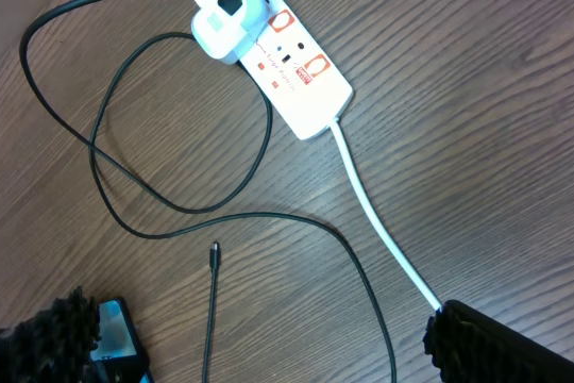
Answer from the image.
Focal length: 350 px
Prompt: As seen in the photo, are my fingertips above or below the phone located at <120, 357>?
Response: Above

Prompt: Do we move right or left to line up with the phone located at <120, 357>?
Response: Left

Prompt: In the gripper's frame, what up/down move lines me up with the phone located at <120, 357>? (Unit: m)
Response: Down by 0.257 m

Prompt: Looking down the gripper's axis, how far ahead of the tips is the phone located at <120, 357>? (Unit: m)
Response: 0.197 m

